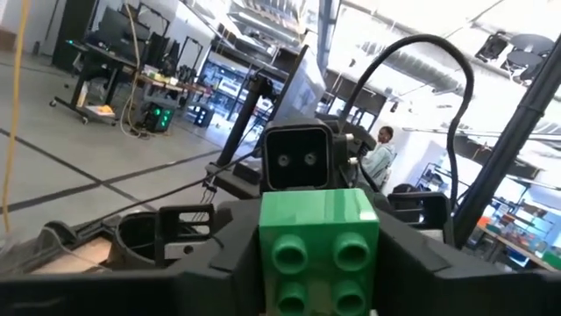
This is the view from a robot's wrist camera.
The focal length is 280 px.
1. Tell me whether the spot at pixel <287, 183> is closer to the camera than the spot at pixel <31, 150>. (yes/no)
Yes.
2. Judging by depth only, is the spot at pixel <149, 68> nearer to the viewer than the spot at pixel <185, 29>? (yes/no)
Yes.
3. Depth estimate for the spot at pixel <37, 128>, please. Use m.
3.02
